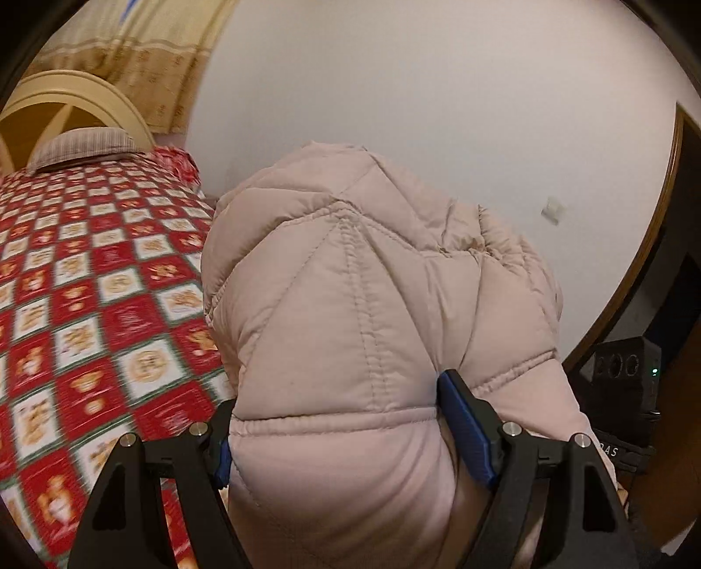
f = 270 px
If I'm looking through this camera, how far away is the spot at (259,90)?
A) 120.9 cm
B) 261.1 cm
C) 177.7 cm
A
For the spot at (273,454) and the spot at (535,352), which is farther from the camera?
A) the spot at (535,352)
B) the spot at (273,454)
A
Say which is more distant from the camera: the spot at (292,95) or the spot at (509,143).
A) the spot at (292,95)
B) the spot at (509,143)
A
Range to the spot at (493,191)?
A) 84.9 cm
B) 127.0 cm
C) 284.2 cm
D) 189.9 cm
A
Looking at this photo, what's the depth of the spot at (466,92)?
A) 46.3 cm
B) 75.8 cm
B
